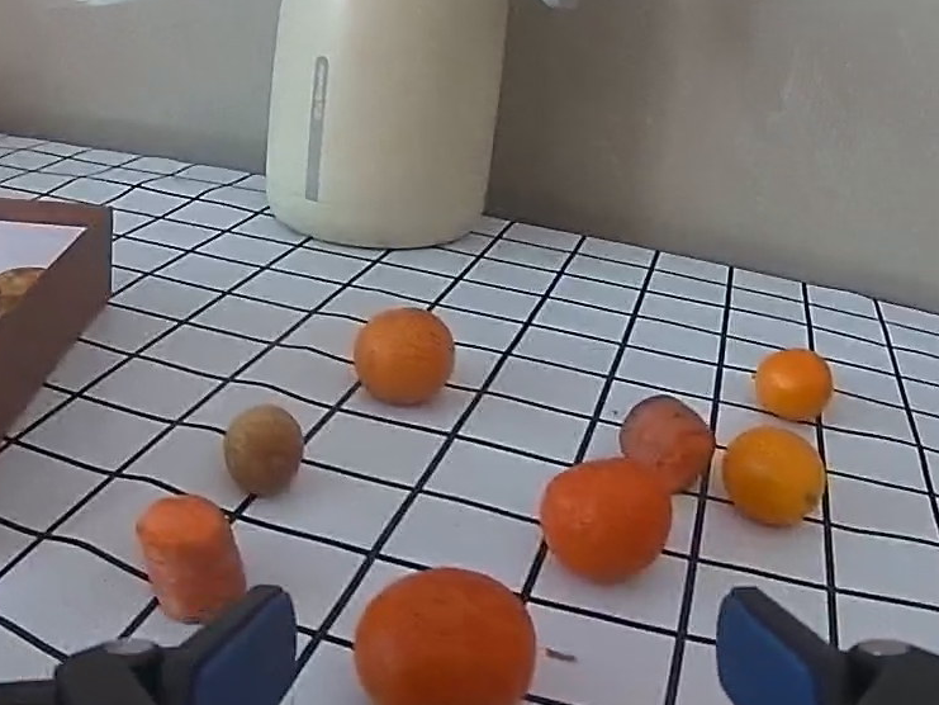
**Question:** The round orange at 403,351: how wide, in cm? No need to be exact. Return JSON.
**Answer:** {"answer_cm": 4}

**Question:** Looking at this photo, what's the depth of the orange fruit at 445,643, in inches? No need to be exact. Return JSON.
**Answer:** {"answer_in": 8}

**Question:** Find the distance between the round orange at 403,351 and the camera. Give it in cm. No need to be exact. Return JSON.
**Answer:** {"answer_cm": 35}

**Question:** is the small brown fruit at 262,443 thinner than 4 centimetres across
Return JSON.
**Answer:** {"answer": true}

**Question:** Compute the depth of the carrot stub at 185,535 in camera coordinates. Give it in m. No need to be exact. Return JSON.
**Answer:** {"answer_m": 0.24}

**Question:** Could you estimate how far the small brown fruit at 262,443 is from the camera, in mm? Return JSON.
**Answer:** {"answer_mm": 291}

